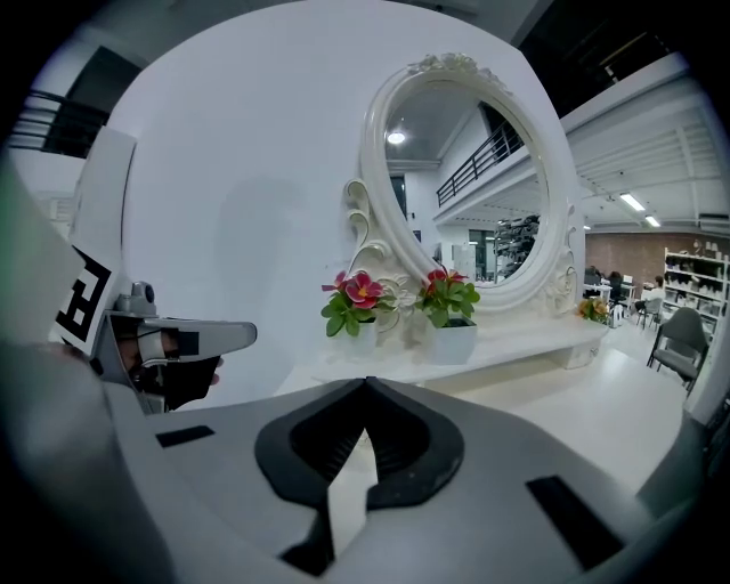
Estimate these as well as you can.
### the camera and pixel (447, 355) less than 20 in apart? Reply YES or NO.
YES

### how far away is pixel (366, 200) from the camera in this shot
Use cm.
Looks like 30.1 cm.

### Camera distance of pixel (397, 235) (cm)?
About 30.5 cm.

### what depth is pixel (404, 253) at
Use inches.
Somewhere near 12.3 in.

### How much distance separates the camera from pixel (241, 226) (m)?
Looks like 0.352 m.

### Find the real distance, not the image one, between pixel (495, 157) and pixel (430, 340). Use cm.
roughly 478.6 cm

